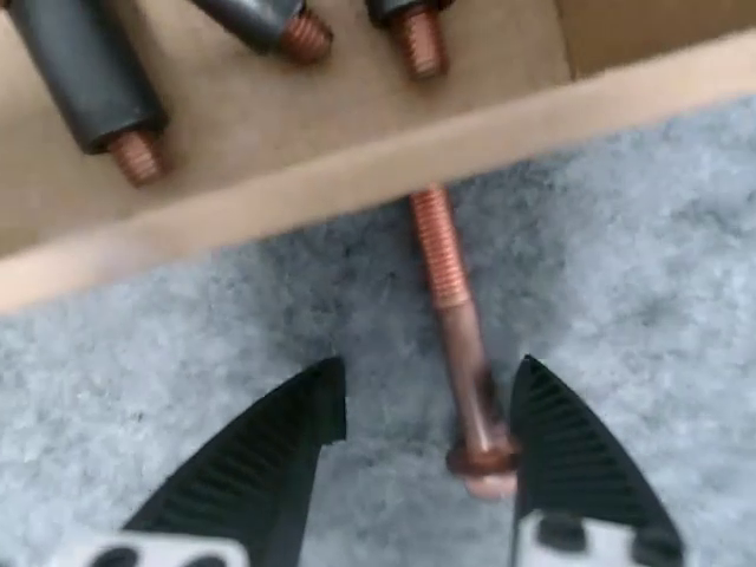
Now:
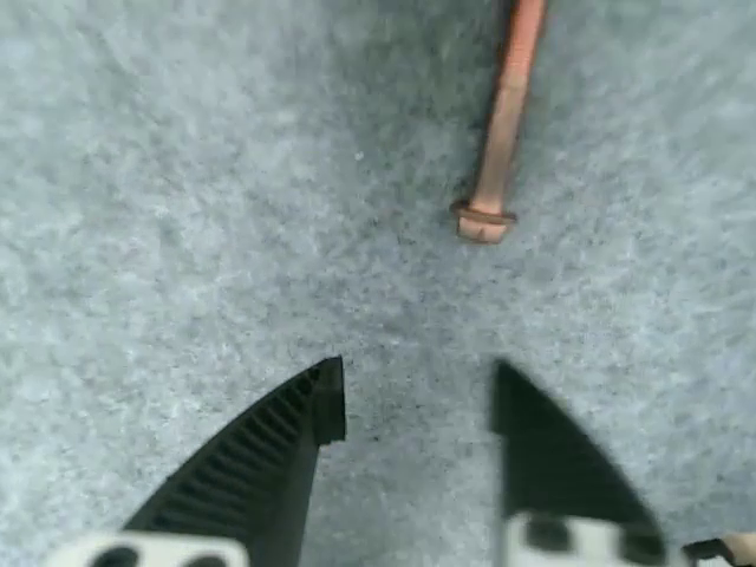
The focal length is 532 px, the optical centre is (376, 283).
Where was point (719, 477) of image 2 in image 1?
out of view
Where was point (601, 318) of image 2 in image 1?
out of view
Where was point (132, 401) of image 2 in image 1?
out of view
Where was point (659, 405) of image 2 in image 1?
out of view
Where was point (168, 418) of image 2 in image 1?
out of view
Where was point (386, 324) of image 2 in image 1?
out of view
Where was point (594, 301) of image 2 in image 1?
out of view
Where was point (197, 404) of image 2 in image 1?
out of view
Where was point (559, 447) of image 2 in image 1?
on the gripper
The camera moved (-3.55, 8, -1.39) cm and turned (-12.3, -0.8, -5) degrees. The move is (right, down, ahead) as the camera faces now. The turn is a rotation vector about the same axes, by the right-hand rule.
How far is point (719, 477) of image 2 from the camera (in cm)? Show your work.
In image 1: out of view, so can't triangulate
Estimated depth ≈ 21.7 cm
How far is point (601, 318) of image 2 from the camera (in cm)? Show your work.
In image 1: out of view, so can't triangulate
Estimated depth ≈ 18.8 cm
